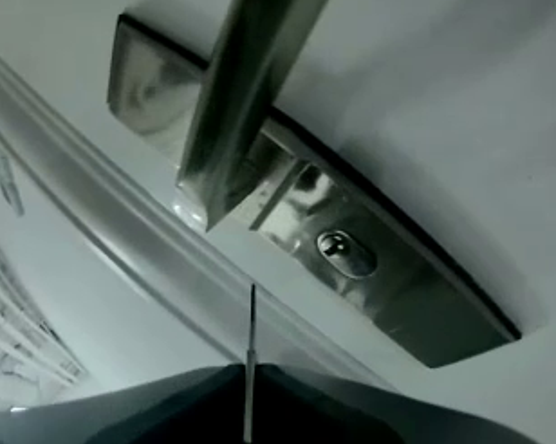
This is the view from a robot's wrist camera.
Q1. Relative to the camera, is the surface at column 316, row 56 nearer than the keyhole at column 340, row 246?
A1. yes

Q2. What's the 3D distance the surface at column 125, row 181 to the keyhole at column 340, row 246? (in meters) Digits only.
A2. 0.198

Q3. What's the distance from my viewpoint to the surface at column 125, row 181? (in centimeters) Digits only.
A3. 22.9

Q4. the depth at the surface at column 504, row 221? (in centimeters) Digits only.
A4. 11.4

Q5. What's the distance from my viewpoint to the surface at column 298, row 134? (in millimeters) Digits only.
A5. 138

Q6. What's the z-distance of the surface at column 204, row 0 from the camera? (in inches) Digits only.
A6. 4.7

